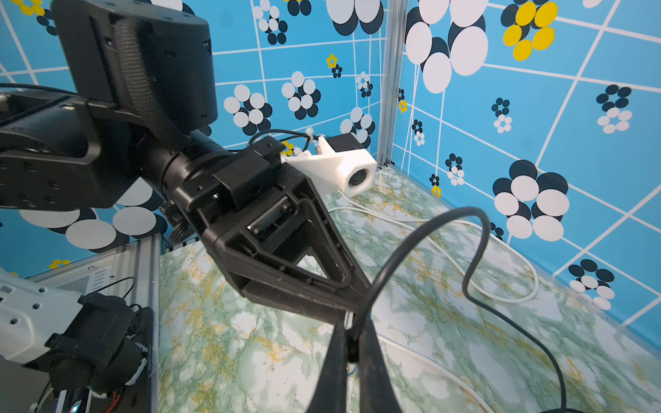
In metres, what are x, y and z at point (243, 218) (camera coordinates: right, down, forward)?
(-0.047, 0.006, 0.132)

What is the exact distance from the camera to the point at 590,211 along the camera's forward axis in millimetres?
406

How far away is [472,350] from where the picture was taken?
39.0cm

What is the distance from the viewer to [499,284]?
475 mm

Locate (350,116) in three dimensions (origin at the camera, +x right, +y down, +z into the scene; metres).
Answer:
(0.066, -0.265, 0.729)

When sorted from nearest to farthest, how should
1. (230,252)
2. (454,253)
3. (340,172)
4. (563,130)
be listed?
(230,252)
(340,172)
(563,130)
(454,253)

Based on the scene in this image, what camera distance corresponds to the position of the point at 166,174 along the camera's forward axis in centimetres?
16.2

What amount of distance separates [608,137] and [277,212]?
0.541 metres

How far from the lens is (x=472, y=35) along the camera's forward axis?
485 mm

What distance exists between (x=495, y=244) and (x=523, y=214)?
0.088 metres

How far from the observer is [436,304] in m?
0.452

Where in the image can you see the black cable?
(481,251)

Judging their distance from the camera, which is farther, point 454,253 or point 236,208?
point 454,253

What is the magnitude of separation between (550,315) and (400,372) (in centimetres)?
30.7

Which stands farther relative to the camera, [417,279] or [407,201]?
[407,201]

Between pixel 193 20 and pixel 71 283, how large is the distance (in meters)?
0.665

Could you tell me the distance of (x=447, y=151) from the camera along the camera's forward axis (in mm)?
625

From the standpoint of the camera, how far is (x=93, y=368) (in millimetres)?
318
